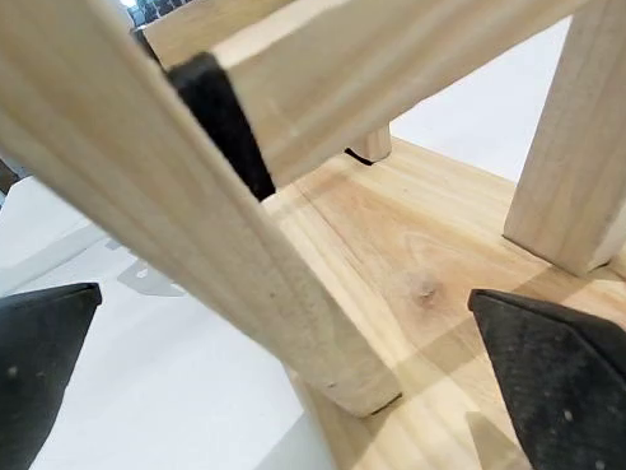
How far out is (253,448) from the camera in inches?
6.29

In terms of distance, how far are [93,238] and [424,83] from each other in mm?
393

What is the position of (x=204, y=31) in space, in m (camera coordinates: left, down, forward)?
(0.060, -0.111, 0.221)

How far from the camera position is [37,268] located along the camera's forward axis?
375 mm

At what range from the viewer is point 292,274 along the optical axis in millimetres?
78

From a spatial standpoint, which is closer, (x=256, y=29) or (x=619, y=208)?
(x=256, y=29)

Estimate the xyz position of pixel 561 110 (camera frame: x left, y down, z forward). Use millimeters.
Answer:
(-90, -45, 151)

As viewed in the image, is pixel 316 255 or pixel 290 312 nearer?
pixel 290 312

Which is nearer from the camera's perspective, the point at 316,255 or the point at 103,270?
the point at 316,255

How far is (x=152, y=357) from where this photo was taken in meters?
0.221

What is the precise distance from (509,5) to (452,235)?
14.0 cm

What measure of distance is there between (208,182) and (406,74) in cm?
4.6

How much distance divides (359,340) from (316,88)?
6.7 cm

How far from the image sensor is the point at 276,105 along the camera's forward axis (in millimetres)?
69

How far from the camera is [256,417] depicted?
17.1cm

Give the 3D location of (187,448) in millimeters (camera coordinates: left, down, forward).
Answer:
(58, 99, 168)

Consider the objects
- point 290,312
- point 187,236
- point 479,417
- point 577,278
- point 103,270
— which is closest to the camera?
point 187,236

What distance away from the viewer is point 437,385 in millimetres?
146

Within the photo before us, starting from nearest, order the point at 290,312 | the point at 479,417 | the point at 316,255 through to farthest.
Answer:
the point at 290,312, the point at 479,417, the point at 316,255

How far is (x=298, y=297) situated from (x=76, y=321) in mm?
58

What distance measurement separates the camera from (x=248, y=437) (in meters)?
0.164

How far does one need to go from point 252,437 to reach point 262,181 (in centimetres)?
13.7

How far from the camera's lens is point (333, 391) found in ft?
0.391
